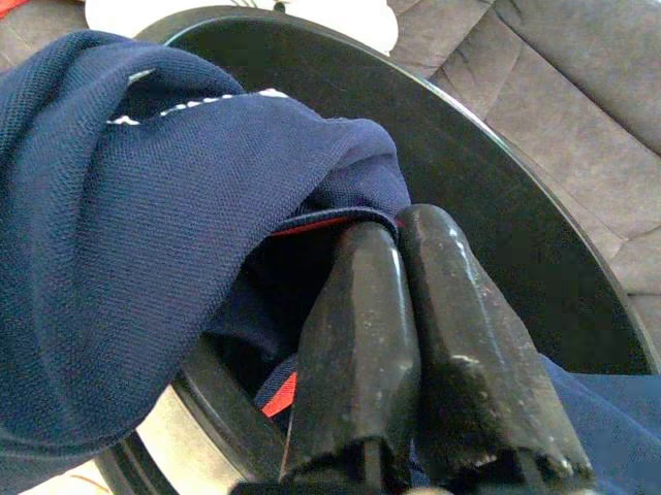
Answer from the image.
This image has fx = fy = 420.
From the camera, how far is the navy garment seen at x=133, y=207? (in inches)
2.8 inches.
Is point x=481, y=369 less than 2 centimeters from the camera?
No.
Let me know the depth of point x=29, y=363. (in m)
0.063 meters.
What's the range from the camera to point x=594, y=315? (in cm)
30.6 centimeters.
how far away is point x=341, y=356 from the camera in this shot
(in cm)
5.7 centimeters.
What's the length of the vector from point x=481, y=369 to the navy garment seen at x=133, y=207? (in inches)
2.3 inches.
